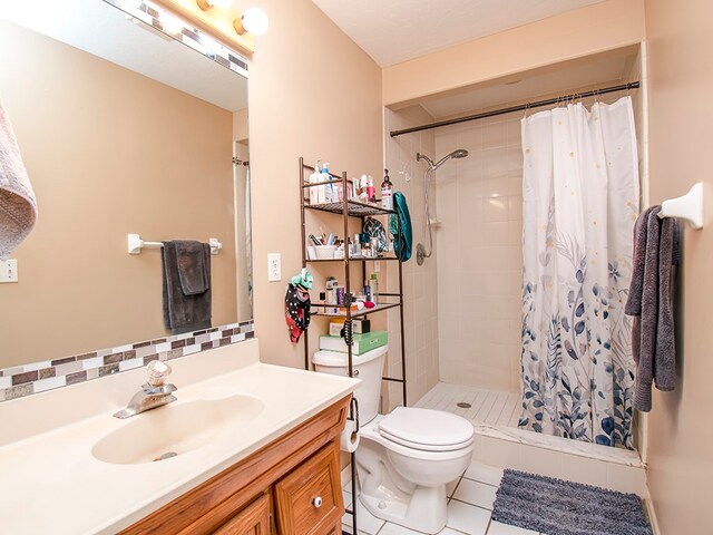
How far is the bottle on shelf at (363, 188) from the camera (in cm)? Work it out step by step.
Edge pixels: (362, 174), (363, 202)
Actual span ≈ 14.2 cm
Span in pixels = √((363 − 362)² + (202 − 174)²) = 28 px
Focal length ≈ 370 px
Depth = focal length × actual span ÷ span in pixels = 370 × 14.2 ÷ 28 = 187.6 cm
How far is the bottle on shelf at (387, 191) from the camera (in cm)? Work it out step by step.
Edge pixels: (386, 168), (387, 209)
Actual span ≈ 22.9 cm
Span in pixels = √((387 − 386)² + (209 − 168)²) = 41 px
Depth = focal length × actual span ÷ span in pixels = 370 × 22.9 ÷ 41 = 206.7 cm
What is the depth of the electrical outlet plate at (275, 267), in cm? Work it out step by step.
Edge pixels: (274, 253), (274, 281)
Actual span ≈ 12.3 cm
Span in pixels = 281 − 253 = 28 px
Depth = focal length × actual span ÷ span in pixels = 370 × 12.3 ÷ 28 = 162.5 cm
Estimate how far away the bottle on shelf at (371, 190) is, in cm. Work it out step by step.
Edge pixels: (370, 175), (372, 202)
Actual span ≈ 14.0 cm
Span in pixels = √((372 − 370)² + (202 − 175)²) = 27 px
Depth = focal length × actual span ÷ span in pixels = 370 × 14.0 ÷ 27 = 191.9 cm
